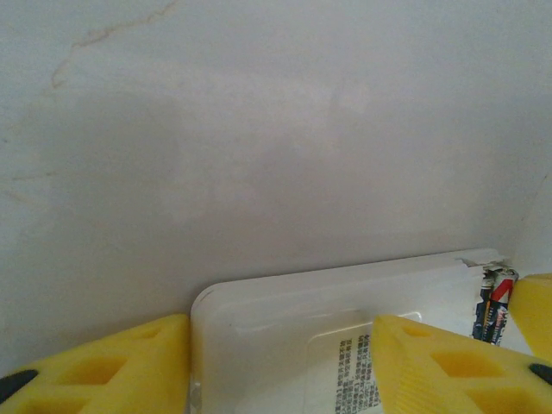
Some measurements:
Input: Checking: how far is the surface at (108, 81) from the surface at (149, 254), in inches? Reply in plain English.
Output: Measured point to point, the surface at (108, 81) and the surface at (149, 254) are 1.6 in apart.
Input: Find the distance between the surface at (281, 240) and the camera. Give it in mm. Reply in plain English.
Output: The surface at (281, 240) is at a depth of 98 mm.
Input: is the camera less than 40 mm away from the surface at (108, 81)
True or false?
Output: false
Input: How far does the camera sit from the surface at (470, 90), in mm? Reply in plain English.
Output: The surface at (470, 90) lies at roughly 119 mm from the camera.
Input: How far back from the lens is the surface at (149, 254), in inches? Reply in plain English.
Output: Looking through the camera, the surface at (149, 254) is about 3.3 in away.
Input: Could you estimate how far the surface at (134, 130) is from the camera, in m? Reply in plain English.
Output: From the lens, the surface at (134, 130) is about 0.077 m away.
